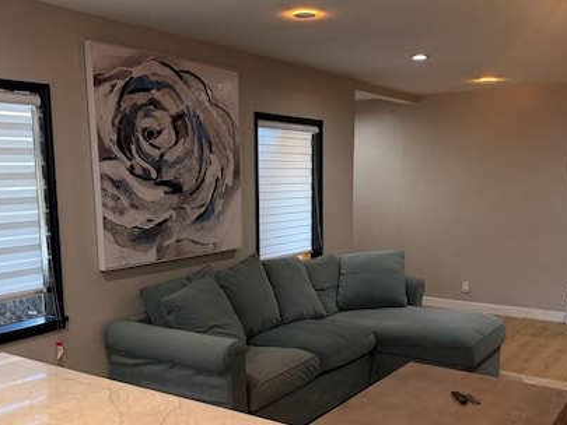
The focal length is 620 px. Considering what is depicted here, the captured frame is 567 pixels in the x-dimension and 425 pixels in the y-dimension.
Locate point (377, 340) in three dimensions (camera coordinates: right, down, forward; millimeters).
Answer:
(608, 832, 3944)

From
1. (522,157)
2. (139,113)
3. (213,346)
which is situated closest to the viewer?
(213,346)

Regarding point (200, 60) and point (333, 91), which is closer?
point (200, 60)

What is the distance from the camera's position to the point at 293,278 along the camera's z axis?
169 inches

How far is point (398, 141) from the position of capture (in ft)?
22.8

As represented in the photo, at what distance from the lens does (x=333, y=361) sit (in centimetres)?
352

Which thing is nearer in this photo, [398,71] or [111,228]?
[111,228]

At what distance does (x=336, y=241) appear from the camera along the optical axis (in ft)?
17.9

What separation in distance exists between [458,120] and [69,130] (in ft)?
14.8

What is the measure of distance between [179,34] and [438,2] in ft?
5.02

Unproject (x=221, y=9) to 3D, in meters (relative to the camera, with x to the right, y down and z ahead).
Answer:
(-0.31, -1.01, 3.16)

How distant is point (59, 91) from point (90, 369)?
1454 mm

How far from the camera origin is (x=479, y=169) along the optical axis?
21.2 feet

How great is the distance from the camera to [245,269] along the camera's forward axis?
3.96 meters

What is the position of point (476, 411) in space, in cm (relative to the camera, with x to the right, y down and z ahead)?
(86, 88, 267)

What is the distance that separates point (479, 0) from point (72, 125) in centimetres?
208

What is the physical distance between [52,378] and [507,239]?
5.56 meters

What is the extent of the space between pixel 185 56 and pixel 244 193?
3.39 ft

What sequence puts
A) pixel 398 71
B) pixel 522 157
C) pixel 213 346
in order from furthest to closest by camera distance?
pixel 522 157, pixel 398 71, pixel 213 346

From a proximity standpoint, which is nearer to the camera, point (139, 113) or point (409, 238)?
point (139, 113)

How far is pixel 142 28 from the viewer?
3539 millimetres

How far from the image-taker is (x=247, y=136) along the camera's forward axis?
4.35 m

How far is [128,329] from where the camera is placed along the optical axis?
3216mm
